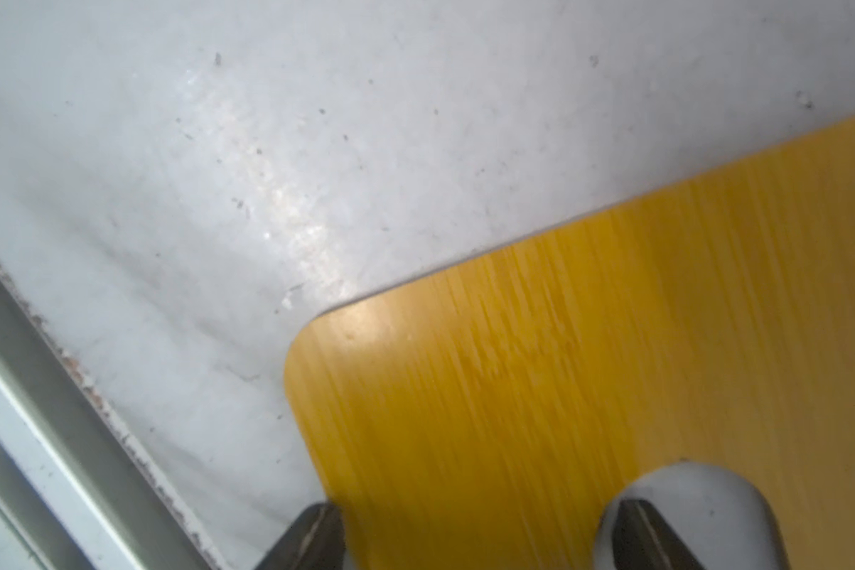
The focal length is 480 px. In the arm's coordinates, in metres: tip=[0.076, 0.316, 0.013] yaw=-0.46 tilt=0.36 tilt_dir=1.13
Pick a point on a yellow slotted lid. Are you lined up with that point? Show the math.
Yellow slotted lid: at (701, 309)
Going straight down, the gripper lands at: (482, 526)
Error right in the image ≈ 0.041 m
Error up in the image ≈ 0.041 m
Image right, in the arm's axes = (cos(yaw), sin(yaw)) = (cos(-0.46), sin(-0.46)) = (0.896, -0.444)
Image up, in the arm's axes = (-sin(yaw), cos(yaw)) = (0.444, 0.896)
Move = error right * image right + error up * image up = 0.041 * (0.896, -0.444) + 0.041 * (0.444, 0.896) = (0.055, 0.019) m
Target = tip + move = (0.076, 0.316) + (0.055, 0.019) = (0.131, 0.335) m
Length of the move = sqrt(0.055^2 + 0.019^2) = 0.058 m
Lined up (within 0.02 m)? 0.058 >= 0.02, so no
